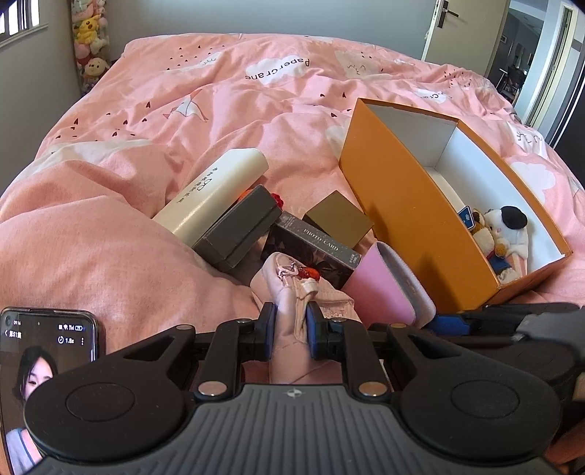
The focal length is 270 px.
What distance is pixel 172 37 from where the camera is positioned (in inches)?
28.98

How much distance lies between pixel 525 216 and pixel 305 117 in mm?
369

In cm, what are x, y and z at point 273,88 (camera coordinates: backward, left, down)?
(-54.2, 4.3, -35.1)

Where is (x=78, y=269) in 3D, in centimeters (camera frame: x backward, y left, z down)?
(-10.9, 11.2, 1.3)

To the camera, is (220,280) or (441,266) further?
(441,266)

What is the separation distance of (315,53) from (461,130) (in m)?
0.47

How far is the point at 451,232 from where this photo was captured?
0.20 m

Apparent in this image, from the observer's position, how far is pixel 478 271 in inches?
6.94

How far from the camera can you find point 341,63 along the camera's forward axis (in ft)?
2.35

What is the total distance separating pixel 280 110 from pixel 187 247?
36.8 centimetres

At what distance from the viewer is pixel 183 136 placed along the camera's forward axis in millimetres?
375

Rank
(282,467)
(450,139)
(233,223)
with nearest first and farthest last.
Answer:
(282,467) < (233,223) < (450,139)

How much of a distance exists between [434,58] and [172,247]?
7.756 feet

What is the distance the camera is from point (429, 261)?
0.24 metres

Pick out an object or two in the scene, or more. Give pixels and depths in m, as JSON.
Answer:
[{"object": "grey box", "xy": [241, 227], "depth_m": 0.217}, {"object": "dark photo card box", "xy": [314, 245], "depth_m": 0.235}, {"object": "pink duvet", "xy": [182, 110], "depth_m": 0.422}, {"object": "pale pink pouch", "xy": [292, 292], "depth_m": 0.148}, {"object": "cream long box", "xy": [215, 190], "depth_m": 0.281}, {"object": "orange box", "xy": [402, 205], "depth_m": 0.268}]

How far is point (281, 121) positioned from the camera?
40.7 centimetres

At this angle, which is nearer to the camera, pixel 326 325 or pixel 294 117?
pixel 326 325

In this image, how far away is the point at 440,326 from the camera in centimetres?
17.3
